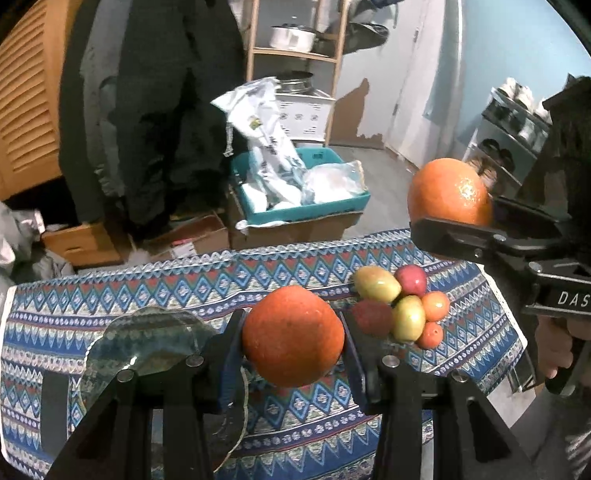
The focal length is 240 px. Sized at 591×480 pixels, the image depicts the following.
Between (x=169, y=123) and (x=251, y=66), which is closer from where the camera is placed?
(x=169, y=123)

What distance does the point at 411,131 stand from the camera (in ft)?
5.340

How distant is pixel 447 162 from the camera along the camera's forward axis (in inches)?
4.65

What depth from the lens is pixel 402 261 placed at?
0.487m

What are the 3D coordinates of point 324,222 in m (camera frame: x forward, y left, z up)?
(0.651, -0.079, 0.047)

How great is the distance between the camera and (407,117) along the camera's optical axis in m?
1.601

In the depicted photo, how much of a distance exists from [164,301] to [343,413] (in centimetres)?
32.1

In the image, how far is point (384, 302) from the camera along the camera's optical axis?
0.367 m

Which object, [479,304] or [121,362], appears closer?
[121,362]

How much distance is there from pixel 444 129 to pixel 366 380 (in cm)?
172.1

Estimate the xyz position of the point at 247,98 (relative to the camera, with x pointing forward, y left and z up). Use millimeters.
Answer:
(482, 108, 328)

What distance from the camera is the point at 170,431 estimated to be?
4.1 cm

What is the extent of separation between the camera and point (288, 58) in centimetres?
81.7

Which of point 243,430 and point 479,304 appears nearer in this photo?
point 243,430

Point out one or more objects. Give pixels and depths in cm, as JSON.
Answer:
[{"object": "tabletop", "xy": [143, 298], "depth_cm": 33.4}]

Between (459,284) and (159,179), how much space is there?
75.4 centimetres

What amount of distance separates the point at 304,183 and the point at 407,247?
0.313 meters

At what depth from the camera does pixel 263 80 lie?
1.706 ft
